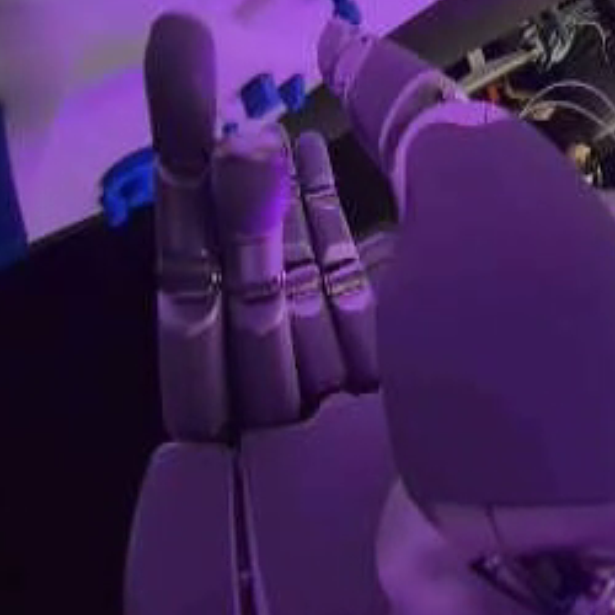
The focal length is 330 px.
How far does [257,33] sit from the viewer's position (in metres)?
0.14

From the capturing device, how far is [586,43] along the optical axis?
84.3 centimetres

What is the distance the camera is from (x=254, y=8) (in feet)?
0.41

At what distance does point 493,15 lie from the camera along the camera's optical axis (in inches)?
12.03

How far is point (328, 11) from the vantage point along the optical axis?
0.488 ft

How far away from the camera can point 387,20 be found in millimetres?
197

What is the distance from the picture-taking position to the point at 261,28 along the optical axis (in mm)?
142

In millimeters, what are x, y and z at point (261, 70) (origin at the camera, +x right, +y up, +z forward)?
(-34, 113, 183)

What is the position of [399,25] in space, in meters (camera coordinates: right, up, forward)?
(0.071, 0.193, 0.231)

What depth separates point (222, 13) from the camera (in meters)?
0.12

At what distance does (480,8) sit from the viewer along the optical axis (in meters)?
0.26
